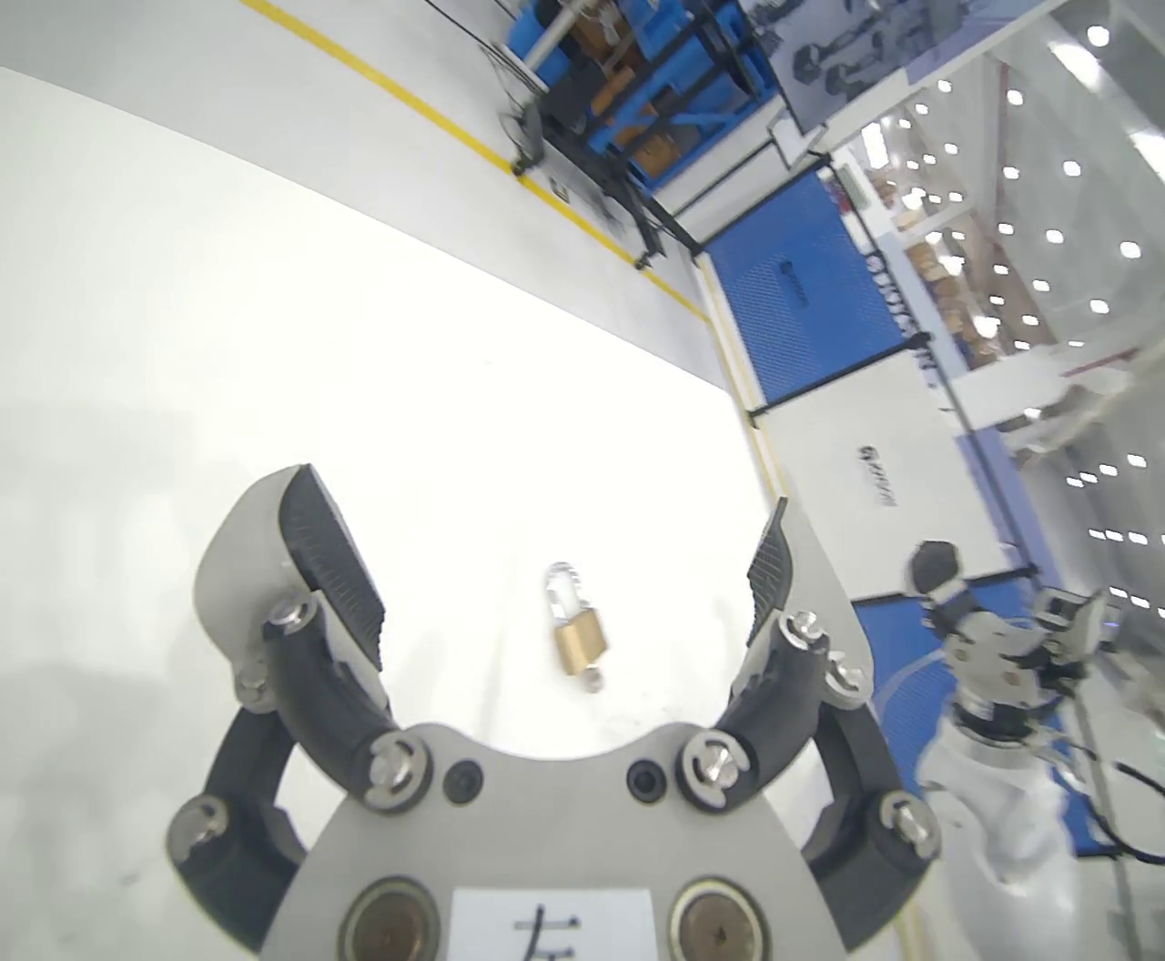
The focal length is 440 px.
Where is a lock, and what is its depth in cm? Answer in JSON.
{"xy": [580, 639], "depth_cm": 31.1}
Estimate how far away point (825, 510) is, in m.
2.806
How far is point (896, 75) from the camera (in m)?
2.184
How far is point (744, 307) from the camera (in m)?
3.131
